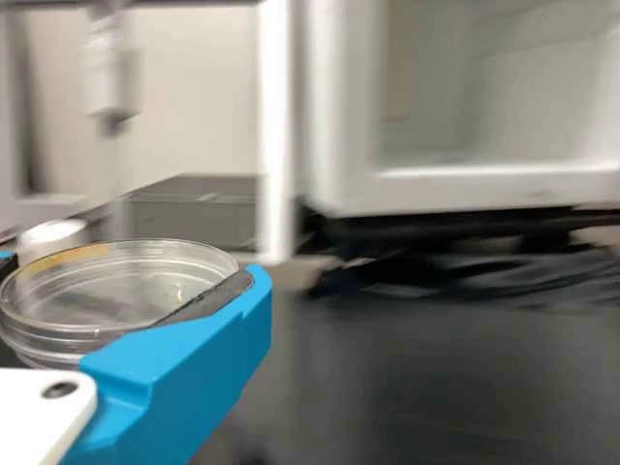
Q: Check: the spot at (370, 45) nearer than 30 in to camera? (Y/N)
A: Y
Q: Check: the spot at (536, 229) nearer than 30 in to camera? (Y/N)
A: Y
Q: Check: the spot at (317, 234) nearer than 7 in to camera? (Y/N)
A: N
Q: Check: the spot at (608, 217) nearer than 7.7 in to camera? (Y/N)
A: N
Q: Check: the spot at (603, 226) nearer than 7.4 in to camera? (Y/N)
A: N
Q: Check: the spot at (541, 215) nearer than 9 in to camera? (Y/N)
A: N
